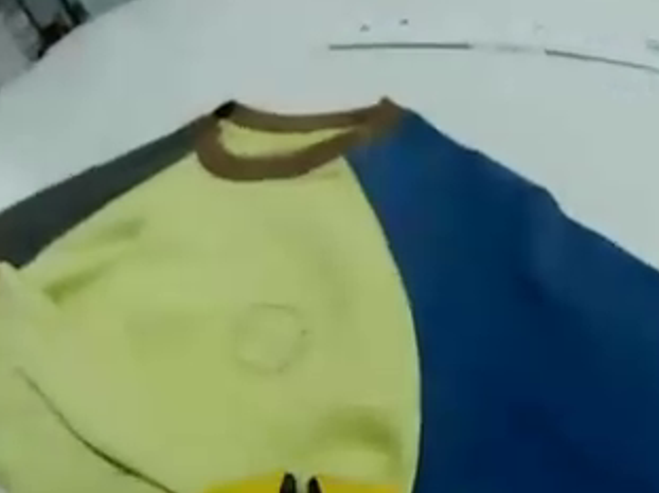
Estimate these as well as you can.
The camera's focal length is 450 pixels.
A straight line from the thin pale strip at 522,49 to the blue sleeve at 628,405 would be 24.0 centimeters long.
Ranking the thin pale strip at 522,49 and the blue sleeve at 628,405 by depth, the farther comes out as the thin pale strip.
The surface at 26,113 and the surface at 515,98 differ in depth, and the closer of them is the surface at 515,98.
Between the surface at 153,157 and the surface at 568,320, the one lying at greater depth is the surface at 153,157.
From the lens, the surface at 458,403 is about 12.9 centimeters away.
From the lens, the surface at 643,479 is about 9.2 centimeters away.
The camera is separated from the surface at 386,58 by 30.6 centimeters.
